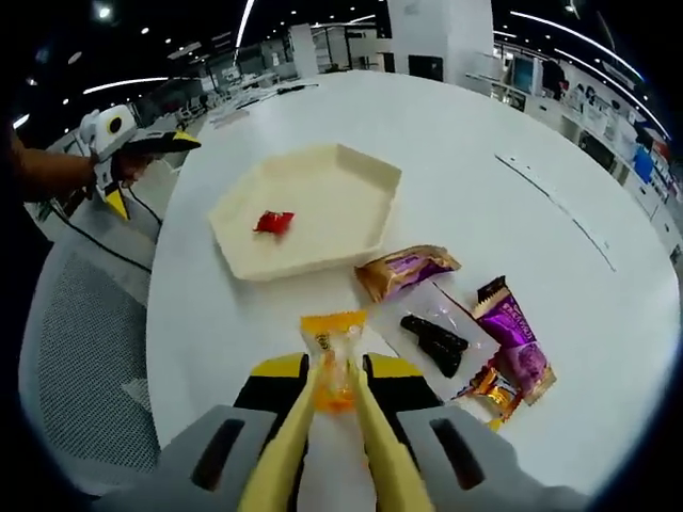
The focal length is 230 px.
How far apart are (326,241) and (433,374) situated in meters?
0.149

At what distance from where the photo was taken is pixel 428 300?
150 mm

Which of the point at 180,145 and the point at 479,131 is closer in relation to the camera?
the point at 180,145

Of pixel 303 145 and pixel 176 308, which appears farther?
pixel 303 145

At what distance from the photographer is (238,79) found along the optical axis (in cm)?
415.2

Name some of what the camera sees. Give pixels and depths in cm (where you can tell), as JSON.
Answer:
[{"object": "cream hexagonal plastic tray", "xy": [310, 208], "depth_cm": 25.1}, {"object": "orange candy packet", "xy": [333, 358]}, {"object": "white round tabletop", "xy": [480, 204], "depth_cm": 22.7}]

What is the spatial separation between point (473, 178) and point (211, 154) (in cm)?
57.3

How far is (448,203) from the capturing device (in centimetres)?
23.4

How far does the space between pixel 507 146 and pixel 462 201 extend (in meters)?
0.267

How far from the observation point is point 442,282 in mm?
174

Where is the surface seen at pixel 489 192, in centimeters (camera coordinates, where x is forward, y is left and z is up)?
(23.9, -19.9, 8.5)

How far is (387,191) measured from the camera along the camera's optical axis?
239mm

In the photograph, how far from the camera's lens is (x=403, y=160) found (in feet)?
0.989

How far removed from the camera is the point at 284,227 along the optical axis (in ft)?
0.742

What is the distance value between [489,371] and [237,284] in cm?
22.8

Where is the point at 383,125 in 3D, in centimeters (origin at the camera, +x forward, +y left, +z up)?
(40.3, -9.5, 27.4)

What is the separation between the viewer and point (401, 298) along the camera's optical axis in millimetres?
162

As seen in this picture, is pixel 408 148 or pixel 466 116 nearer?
pixel 408 148
